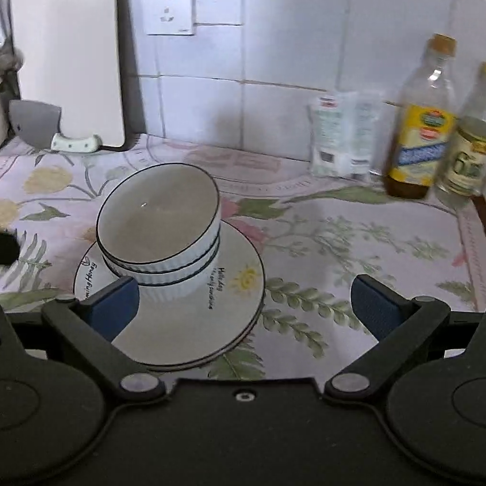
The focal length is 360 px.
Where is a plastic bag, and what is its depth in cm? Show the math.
Pixel: (343, 119)
Endpoints: (338, 177), (347, 92)
Apparent span = sqrt((347 - 338)^2 + (177 - 92)^2) = 85 px
Real span ≈ 13.4 cm
Depth = focal length * real span / apparent span = 360 * 13.4 / 85 = 56.8 cm
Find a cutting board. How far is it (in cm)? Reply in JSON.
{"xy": [63, 5], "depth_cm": 50.0}
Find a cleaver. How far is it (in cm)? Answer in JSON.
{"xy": [34, 121], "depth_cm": 63.2}
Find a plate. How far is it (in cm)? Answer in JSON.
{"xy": [181, 333], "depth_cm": 33.1}
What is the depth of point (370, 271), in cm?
43.0
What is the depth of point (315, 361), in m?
0.337
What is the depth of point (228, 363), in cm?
33.7
